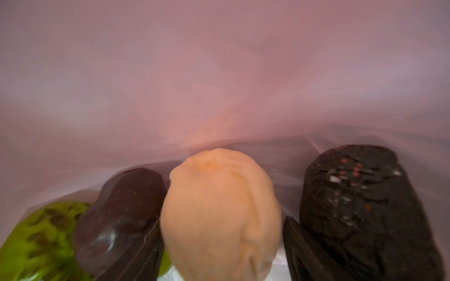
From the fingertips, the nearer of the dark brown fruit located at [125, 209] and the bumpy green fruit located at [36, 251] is the dark brown fruit.
